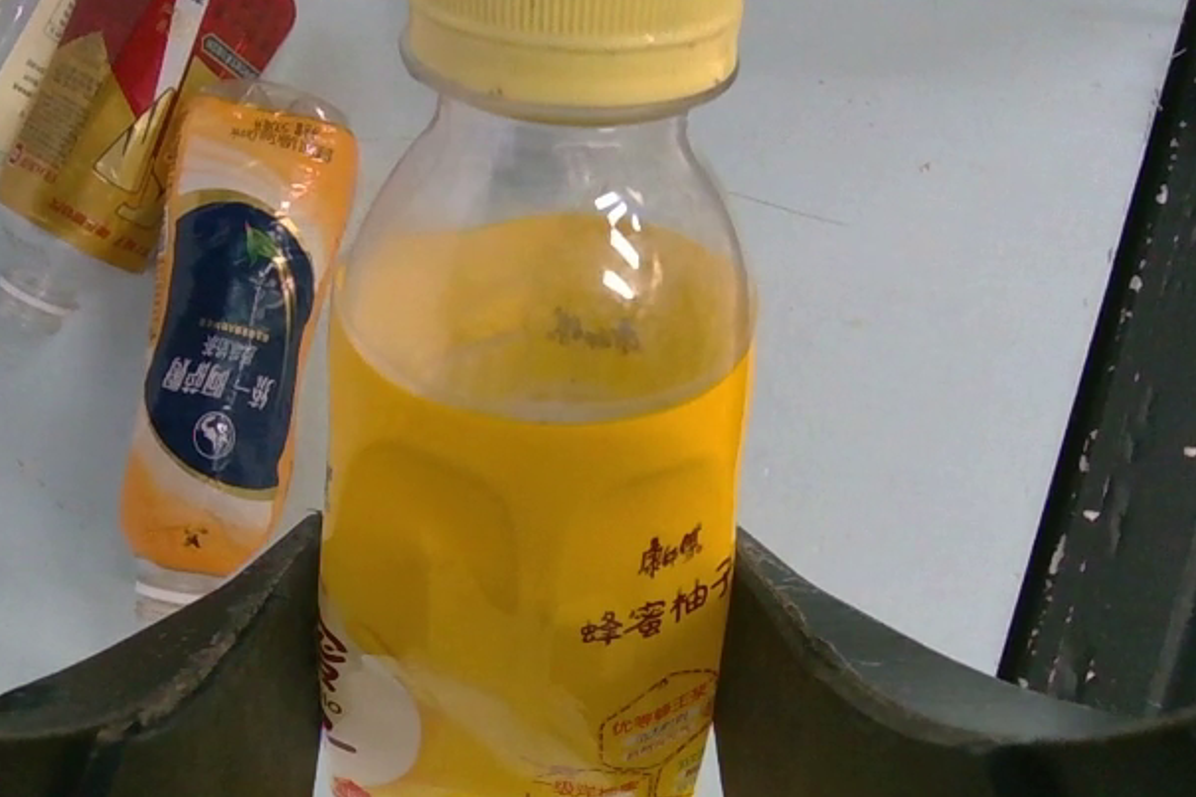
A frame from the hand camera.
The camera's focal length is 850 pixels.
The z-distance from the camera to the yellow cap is 7.0 centimetres.
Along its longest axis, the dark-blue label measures 10.3 centimetres.
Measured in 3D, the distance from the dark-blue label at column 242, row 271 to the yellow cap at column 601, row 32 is 27.5 centimetres.
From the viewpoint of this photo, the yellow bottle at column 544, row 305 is 8.7 centimetres away.
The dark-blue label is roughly 5.0 centimetres across.
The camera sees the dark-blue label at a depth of 31.8 centimetres.
